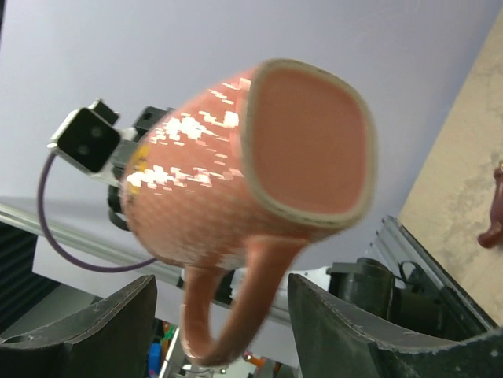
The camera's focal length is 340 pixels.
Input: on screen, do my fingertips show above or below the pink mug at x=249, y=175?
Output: Below
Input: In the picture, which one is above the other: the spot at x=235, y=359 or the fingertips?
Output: The fingertips
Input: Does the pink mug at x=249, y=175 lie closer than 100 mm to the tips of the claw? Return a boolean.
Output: True
